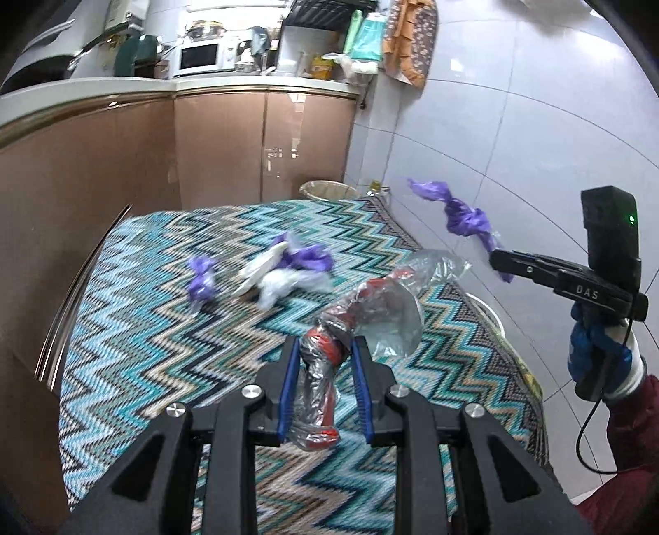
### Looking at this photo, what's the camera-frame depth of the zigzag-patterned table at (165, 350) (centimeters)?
22.7

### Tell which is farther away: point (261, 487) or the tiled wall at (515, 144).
tiled wall at (515, 144)

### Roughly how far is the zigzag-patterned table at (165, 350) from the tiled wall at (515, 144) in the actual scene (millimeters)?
888

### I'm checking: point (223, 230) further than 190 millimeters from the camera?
Yes

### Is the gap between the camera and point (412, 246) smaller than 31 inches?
Yes

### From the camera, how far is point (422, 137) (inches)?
34.9

